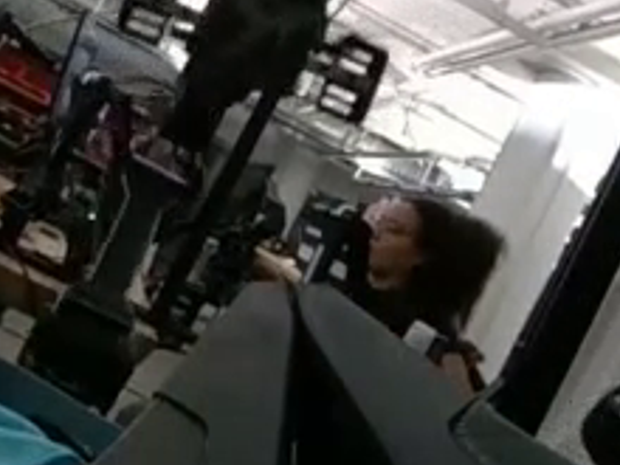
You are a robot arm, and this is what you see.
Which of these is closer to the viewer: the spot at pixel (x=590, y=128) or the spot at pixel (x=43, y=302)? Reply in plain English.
Of the spot at pixel (x=590, y=128) and the spot at pixel (x=43, y=302), the shallower in depth is the spot at pixel (x=43, y=302).
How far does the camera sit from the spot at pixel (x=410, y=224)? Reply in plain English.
The camera is separated from the spot at pixel (x=410, y=224) by 244.9 cm.
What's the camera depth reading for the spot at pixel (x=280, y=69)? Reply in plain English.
The spot at pixel (x=280, y=69) has a depth from the camera of 61.4 cm.
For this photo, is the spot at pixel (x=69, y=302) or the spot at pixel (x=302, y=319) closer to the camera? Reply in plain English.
Of the spot at pixel (x=69, y=302) and the spot at pixel (x=302, y=319), the shallower in depth is the spot at pixel (x=302, y=319).
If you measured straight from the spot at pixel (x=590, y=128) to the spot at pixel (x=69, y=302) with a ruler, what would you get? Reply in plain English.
A straight line from the spot at pixel (x=590, y=128) to the spot at pixel (x=69, y=302) would be 474.3 cm long.
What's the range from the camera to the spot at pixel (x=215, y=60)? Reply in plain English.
The depth of the spot at pixel (x=215, y=60) is 59.5 cm.
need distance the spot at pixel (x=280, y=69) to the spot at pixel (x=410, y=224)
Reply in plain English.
A straight line from the spot at pixel (x=280, y=69) to the spot at pixel (x=410, y=224) would be 185.8 cm long.
